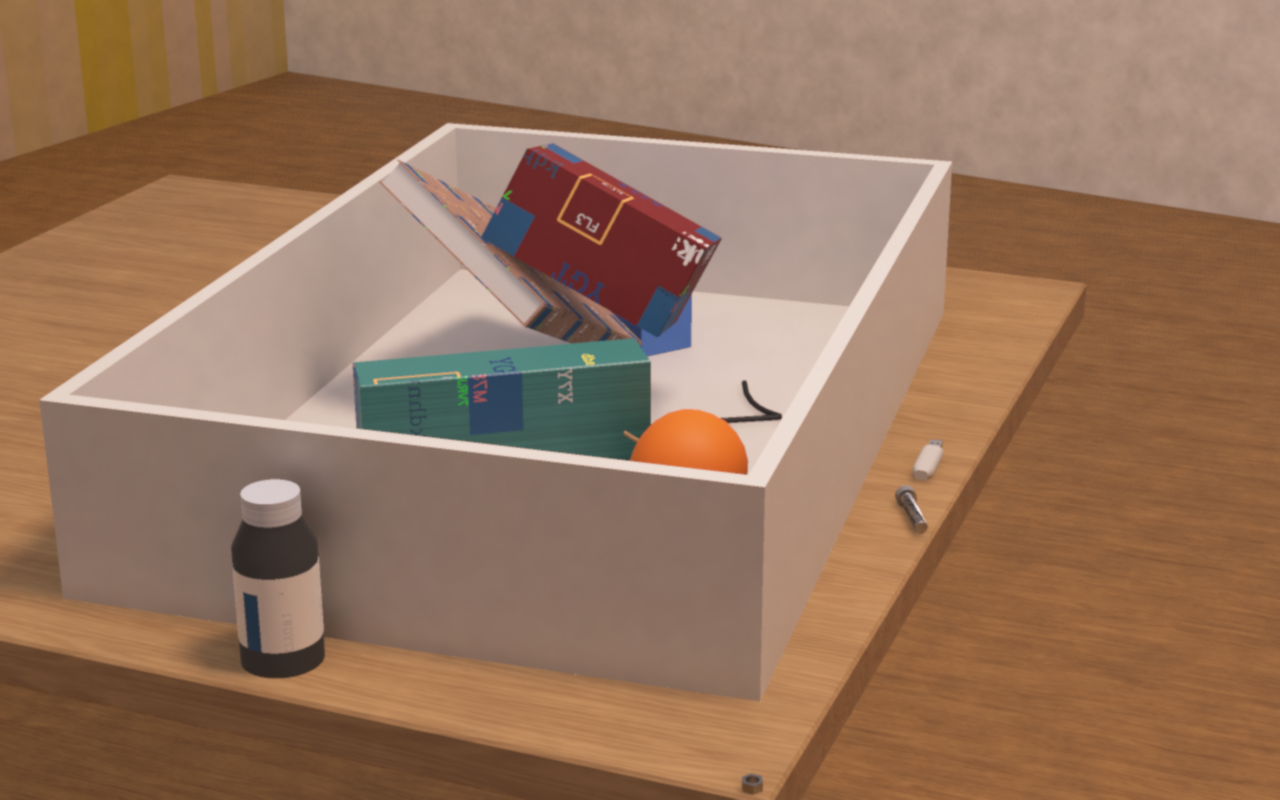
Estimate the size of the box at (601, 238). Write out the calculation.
Real span ≈ 13.4 cm
Edge pixels: (508, 186), (693, 289)
Apparent span = sqrt((693 - 508)^2 + (289 - 186)^2) = 212 px
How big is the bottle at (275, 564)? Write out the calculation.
Real span ≈ 10.4 cm
Edge pixels: (269, 480), (284, 677)
Apparent span = sqrt((284 - 269)^2 + (677 - 480)^2) = 198 px
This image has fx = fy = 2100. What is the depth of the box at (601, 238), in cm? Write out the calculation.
Distance from the camera = focal length * real span / apparent span = 2100 * 13.4 / 212 = 132.7 cm
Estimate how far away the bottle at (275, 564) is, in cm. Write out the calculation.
Distance from the camera = focal length * real span / apparent span = 2100 * 10.4 / 198 = 110.3 cm
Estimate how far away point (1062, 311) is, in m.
1.604
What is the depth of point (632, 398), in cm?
125.4
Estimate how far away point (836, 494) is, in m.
1.222
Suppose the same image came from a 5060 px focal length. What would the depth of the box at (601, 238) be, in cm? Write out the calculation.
Distance from the camera = focal length * real span / apparent span = 5060 * 13.4 / 212 = 319.8 cm
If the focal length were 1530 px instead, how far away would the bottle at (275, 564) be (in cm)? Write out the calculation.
Distance from the camera = focal length * real span / apparent span = 1530 * 10.4 / 198 = 80.4 cm
